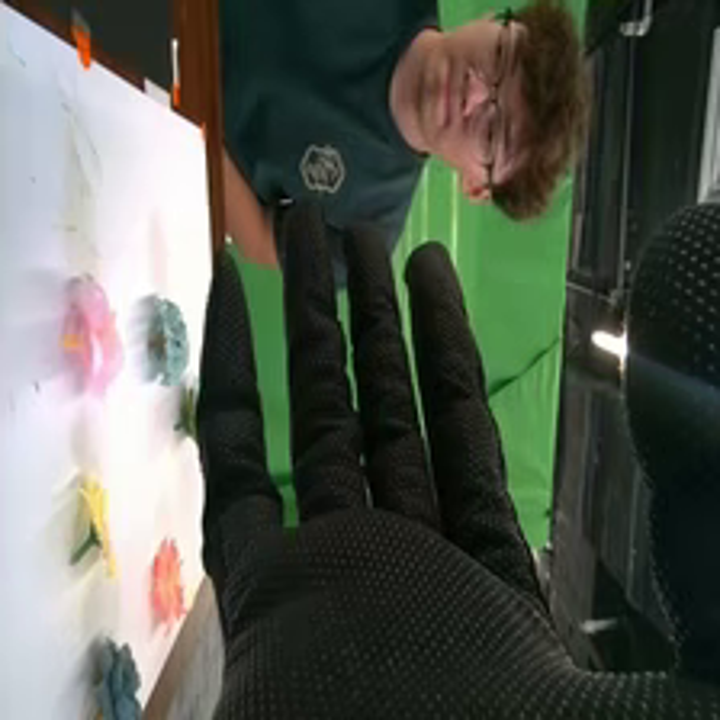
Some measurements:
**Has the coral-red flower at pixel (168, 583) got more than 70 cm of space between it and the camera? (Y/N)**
N

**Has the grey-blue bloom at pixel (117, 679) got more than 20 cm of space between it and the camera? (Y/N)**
Y

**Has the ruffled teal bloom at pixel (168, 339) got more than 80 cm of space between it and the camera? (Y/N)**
N

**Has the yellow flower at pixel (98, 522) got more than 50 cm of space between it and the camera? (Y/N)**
N

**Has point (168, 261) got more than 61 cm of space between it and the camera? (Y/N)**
N

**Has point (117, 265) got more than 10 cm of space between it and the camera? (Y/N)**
Y

